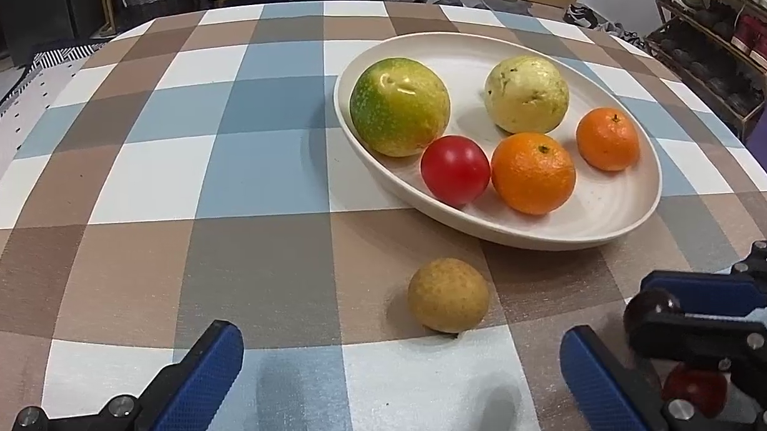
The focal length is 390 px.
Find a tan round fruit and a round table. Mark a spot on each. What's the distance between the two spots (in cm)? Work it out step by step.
Tan round fruit: at (447, 295), depth ≈ 14.7 cm
Round table: at (260, 122), depth ≈ 24.9 cm
Offset across the image ≈ 14.9 cm
Depth offset = 24.9 - 14.7 = 10.2 cm
Total distance = sqrt(offset across the image^2 + depth offset^2) = sqrt(14.9^2 + 10.2^2) = 18.1 cm
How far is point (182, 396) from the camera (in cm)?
7.4
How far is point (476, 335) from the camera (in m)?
0.165
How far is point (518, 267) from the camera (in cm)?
19.3
